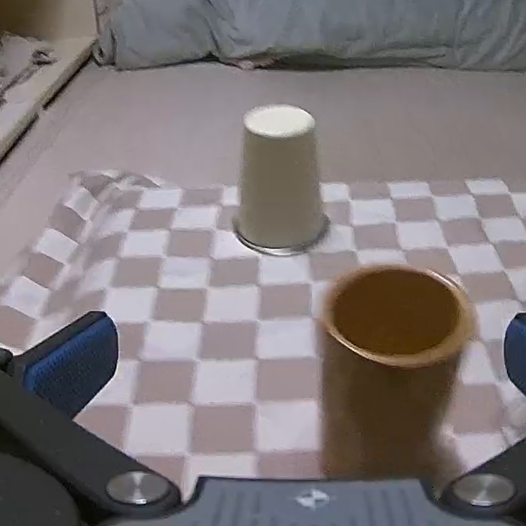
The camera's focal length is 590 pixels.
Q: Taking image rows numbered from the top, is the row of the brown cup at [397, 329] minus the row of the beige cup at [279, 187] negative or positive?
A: Positive.
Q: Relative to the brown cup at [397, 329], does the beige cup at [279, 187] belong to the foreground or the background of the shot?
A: The background.
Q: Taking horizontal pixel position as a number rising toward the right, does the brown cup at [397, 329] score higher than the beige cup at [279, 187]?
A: Yes.
